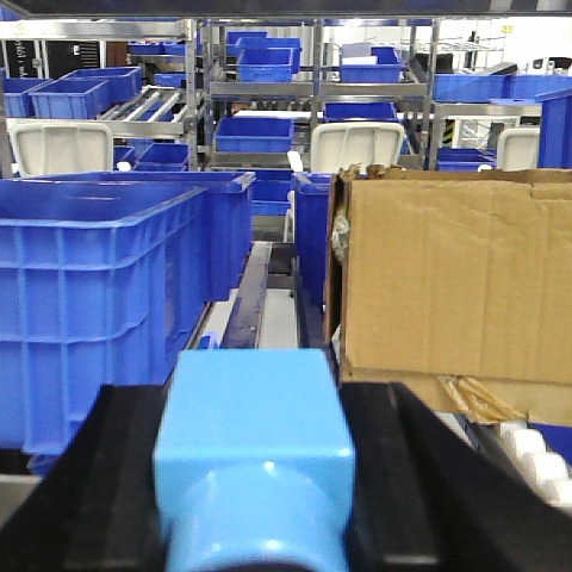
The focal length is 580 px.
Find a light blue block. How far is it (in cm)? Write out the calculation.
Position in the image: (255, 453)
Edges: (154, 461), (354, 461)
Size in pixels = 354 - 154 = 200 px
Physical size: about 2.9 cm
Distance = focal length * physical size / size in pixels = 580 * 2.9 / 200 = 8.4 cm
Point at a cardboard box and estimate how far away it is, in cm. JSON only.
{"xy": [489, 277], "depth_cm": 45.9}
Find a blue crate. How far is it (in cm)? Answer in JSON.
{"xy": [23, 294], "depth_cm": 39.0}
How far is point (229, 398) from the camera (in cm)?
9.8
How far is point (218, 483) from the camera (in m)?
0.084
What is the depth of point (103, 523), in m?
0.075
